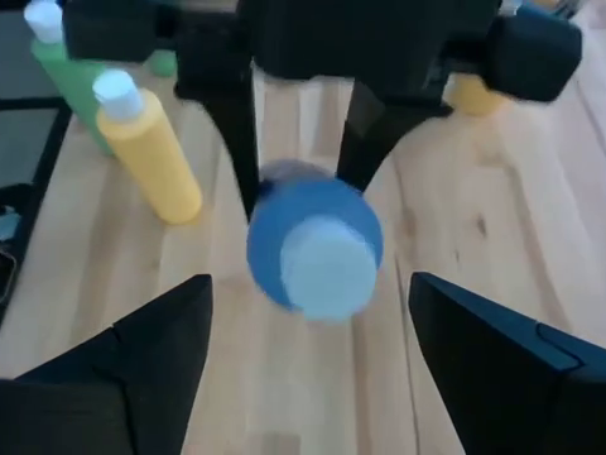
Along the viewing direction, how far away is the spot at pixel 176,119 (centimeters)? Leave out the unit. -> 46.6
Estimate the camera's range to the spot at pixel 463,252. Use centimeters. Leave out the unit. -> 38.2
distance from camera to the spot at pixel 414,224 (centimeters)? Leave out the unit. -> 39.6
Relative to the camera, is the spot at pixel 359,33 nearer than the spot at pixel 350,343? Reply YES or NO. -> YES
